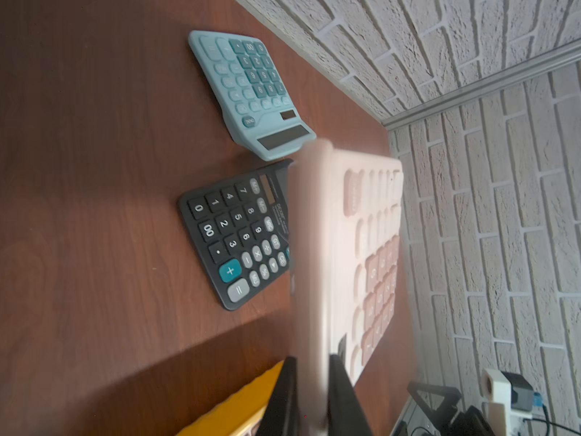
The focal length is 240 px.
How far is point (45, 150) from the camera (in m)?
0.165
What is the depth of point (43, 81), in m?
0.169
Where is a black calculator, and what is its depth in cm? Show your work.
Location: (235, 212)
Opposite edges: (232, 177), (269, 284)
Size in pixels = sqrt((269 - 232)^2 + (284 - 177)^2) = 113 px
Real size ≈ 11.8 cm
Depth = focal length * real size / size in pixels = 240 * 11.8 / 113 = 25.1 cm
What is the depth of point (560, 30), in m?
0.497
